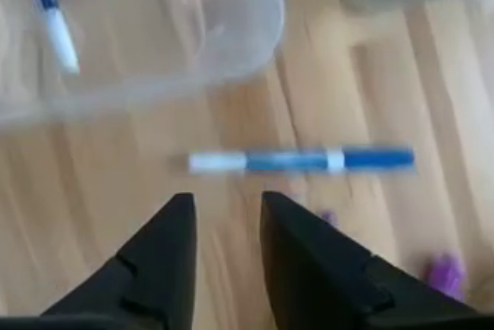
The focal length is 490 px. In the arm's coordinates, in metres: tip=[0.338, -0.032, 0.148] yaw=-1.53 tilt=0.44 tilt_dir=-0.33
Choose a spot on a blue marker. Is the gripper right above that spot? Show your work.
Blue marker: pixel (346, 159)
Going straight down, the gripper lands at: (157, 176)
Error right in the picture ≈ 0.108 m
Error up in the picture ≈ 0.009 m
Picture right, in the arm's axes = (cos(yaw), sin(yaw)) = (cos(-1.53), sin(-1.53)) = (0.041, -0.999)
Picture up, in the arm's axes = (-sin(yaw), cos(yaw)) = (0.999, 0.041)
Move = error right · picture right + error up · picture up = 0.108 · (0.041, -0.999) + 0.009 · (0.999, 0.041) = (0.013, -0.108) m
Goal = tip + move = (0.338, -0.032) + (0.013, -0.108) = (0.351, -0.140) m
Length of the move = √(0.013² + (-0.108)²) = 0.109 m
Lined up (within 0.02 m)? 0.109 ≥ 0.02, so no
